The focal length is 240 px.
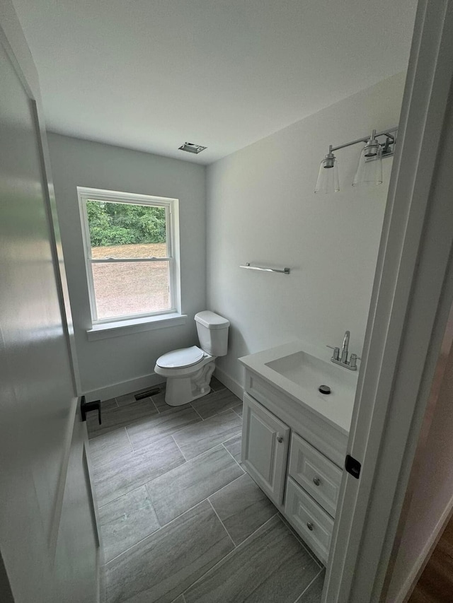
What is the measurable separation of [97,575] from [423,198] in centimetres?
172

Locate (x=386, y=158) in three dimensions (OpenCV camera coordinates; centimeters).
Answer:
(78, -70, 117)

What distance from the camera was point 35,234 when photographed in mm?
540

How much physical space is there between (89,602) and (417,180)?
1.51 meters

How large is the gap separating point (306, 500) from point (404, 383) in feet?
3.37

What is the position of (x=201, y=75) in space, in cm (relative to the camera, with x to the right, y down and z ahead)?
(-12, -107, 114)

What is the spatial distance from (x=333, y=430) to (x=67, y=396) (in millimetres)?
999

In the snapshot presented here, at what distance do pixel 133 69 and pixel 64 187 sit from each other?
1148mm

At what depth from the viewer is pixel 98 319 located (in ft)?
7.51

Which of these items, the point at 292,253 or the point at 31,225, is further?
the point at 292,253

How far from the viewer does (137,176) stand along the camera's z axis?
213cm

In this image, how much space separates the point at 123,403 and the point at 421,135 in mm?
2659

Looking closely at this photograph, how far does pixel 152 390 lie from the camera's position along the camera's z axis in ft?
8.18

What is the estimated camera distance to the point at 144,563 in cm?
118

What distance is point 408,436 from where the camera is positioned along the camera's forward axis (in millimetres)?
547

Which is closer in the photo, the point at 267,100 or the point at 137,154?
the point at 267,100

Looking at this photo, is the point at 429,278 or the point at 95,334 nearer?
the point at 429,278

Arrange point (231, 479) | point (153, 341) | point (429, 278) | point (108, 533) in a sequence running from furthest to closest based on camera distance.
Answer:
point (153, 341), point (231, 479), point (108, 533), point (429, 278)

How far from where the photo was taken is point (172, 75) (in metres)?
1.14

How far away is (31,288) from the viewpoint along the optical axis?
468 millimetres

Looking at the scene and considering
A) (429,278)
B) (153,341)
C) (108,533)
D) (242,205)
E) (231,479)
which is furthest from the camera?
(153,341)

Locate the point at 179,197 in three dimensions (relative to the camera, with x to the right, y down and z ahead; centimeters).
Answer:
(-46, -103, 237)

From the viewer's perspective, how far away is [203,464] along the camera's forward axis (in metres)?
1.69
